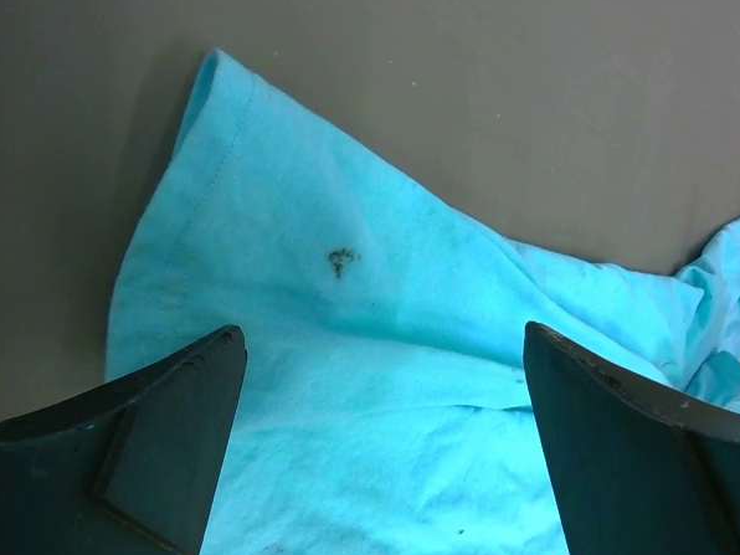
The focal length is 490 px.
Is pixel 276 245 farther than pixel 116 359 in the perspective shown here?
Yes

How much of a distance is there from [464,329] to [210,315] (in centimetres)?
11.8

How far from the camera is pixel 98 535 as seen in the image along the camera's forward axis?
0.076 meters

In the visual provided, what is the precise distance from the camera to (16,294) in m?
0.134

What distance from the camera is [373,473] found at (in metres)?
0.209

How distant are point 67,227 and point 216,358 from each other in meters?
0.061

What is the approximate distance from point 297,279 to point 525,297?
0.125 meters

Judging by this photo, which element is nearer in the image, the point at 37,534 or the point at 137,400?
the point at 37,534

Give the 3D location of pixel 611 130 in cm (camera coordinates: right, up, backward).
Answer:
(15.8, 9.6, -31.1)

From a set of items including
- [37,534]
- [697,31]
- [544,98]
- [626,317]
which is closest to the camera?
[37,534]

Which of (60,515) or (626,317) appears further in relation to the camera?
(626,317)

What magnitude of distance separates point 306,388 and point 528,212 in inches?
6.32

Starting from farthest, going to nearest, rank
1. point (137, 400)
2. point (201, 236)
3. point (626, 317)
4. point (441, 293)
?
point (626, 317) → point (441, 293) → point (201, 236) → point (137, 400)

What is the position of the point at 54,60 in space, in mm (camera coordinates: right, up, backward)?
(-87, 60, -134)

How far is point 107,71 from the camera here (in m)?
0.142

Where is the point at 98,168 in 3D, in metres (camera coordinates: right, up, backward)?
(-0.080, 0.032, -0.143)

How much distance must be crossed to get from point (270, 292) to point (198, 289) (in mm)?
25

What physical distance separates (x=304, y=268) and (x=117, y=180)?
0.215 ft

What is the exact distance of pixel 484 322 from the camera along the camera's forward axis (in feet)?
0.759

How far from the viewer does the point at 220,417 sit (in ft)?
0.420

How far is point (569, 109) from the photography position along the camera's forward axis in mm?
281

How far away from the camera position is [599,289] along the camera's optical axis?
28.4cm

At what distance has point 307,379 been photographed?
0.587 feet
